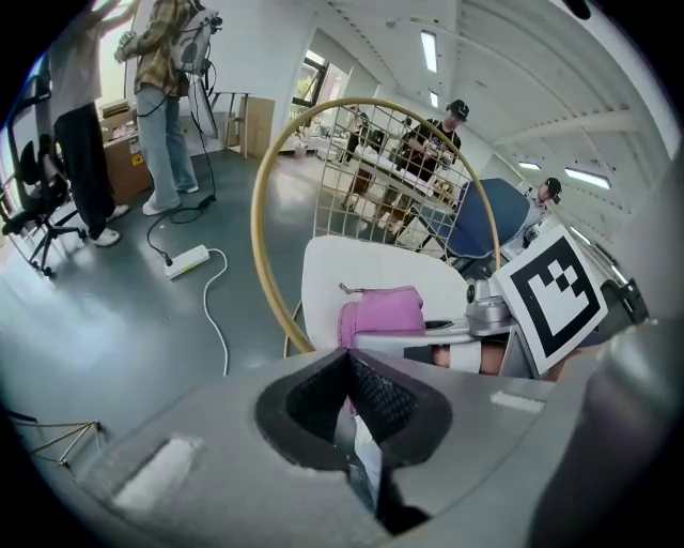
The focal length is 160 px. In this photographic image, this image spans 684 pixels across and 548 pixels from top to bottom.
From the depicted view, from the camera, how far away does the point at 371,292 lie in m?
0.182

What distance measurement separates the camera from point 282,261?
803 millimetres

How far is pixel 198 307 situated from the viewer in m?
0.506

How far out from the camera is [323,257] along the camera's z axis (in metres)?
0.250

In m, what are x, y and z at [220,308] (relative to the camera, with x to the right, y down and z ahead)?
(-0.495, 0.148, 0.543)

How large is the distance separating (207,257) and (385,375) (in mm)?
891

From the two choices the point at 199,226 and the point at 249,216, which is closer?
the point at 199,226

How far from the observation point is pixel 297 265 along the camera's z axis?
82.4cm

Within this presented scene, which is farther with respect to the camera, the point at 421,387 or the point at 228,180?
the point at 228,180

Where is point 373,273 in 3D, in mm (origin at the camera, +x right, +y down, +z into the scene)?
(54, 3, 302)

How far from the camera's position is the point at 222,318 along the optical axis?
1.723 feet

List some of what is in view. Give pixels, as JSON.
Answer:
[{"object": "gold hoop", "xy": [257, 221]}]

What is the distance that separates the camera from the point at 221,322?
1.686ft

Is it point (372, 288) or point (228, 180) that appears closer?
point (372, 288)

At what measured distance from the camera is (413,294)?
0.527ft

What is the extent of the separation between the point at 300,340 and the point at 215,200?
50.12 inches

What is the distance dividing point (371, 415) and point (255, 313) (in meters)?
0.641

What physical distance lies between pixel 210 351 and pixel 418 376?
0.675 metres
